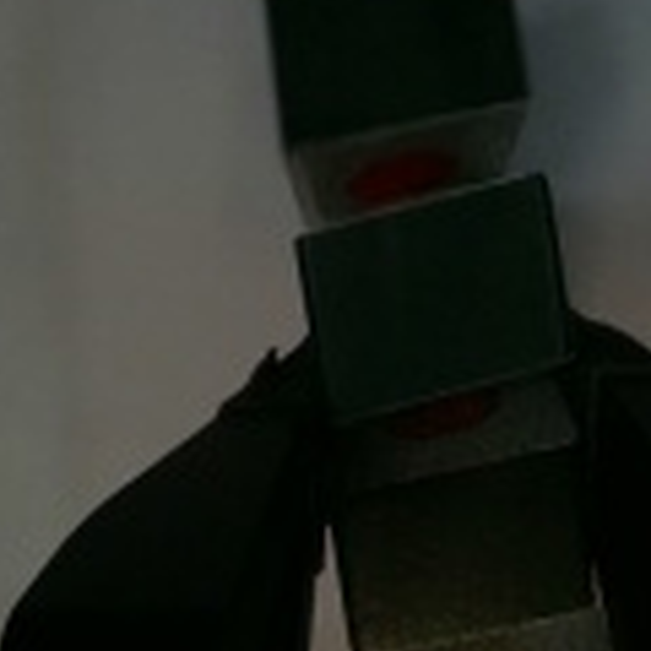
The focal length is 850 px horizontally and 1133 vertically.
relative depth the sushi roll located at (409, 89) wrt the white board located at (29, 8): -62 millimetres.
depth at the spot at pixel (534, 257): 101 millimetres.
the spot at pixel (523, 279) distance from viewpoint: 101 millimetres.
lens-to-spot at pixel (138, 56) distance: 168 millimetres.
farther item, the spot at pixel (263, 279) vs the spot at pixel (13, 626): The spot at pixel (263, 279).
